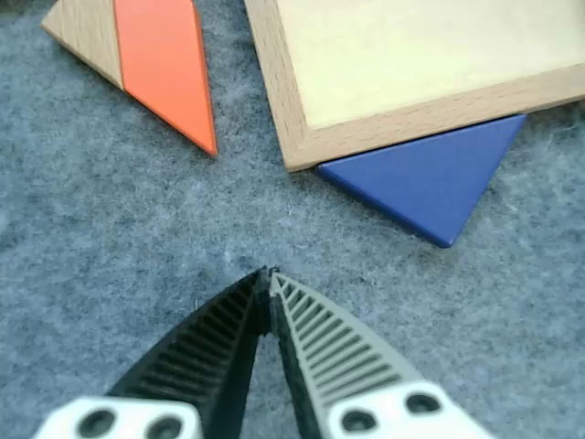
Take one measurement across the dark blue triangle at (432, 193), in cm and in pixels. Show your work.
Physical size: about 3.3 cm
Endpoints: (419, 139), (446, 247)
Apparent size = sqrt((446 - 419)^2 + (247 - 139)^2) = 111 px
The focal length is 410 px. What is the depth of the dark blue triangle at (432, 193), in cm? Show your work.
Depth = focal length * physical size / apparent size = 410 * 3.3 / 111 = 12.2 cm
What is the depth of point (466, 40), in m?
0.13
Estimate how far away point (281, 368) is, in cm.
13.0
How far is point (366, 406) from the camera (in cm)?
7.0
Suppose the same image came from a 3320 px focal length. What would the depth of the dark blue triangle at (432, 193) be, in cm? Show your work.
Depth = focal length * physical size / apparent size = 3320 * 3.3 / 111 = 98.7 cm
